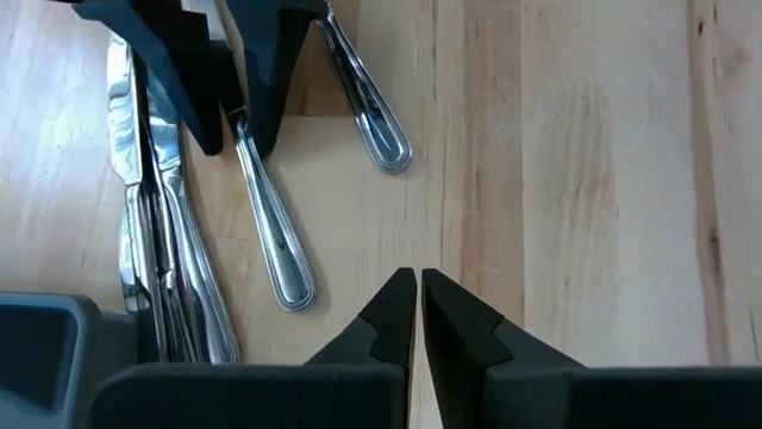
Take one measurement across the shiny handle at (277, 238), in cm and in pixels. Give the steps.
Physical size ~ 10.4 cm
Endpoints: (240, 124), (301, 309)
Apparent size = sqrt((301 - 240)**2 + (309 - 124)**2) = 195 px
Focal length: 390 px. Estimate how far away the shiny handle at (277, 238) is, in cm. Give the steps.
Distance = focal length * physical size / apparent size = 390 * 10.4 / 195 = 20.8 cm
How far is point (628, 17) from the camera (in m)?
0.202
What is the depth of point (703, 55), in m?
0.194
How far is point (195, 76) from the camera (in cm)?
18.3
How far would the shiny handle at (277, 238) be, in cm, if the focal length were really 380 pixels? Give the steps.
Distance = focal length * physical size / apparent size = 380 * 10.4 / 195 = 20.3 cm
